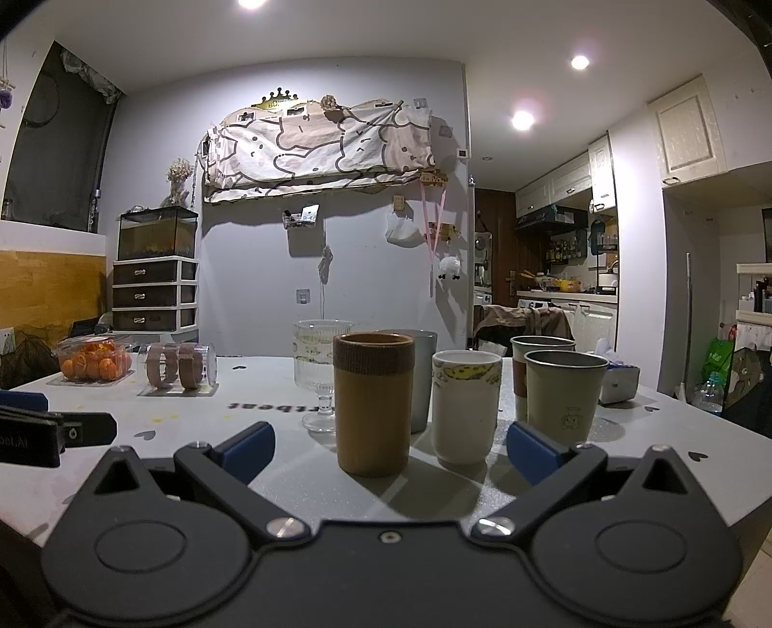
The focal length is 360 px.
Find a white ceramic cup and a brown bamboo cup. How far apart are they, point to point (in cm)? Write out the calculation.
White ceramic cup: at (466, 406), depth ≈ 30.0 cm
Brown bamboo cup: at (374, 404), depth ≈ 28.7 cm
Difference in the image plane ≈ 7.8 cm
Depth difference = 30.0 − 28.7 = 1.3 cm
Total distance = √(difference in the image plane² + depth difference²) = √(7.8² + 1.3²) = 7.9 cm
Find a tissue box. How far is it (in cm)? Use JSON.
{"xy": [620, 382], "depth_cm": 45.9}
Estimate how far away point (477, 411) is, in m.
0.300
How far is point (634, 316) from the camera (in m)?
1.662
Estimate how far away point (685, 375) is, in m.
1.358
